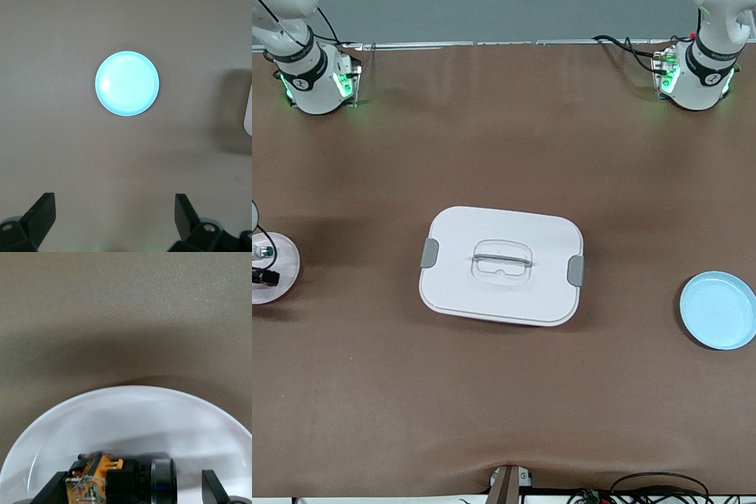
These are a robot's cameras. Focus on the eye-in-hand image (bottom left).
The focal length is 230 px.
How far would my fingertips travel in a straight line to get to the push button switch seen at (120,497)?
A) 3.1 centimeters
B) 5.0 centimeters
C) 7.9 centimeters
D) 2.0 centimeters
A
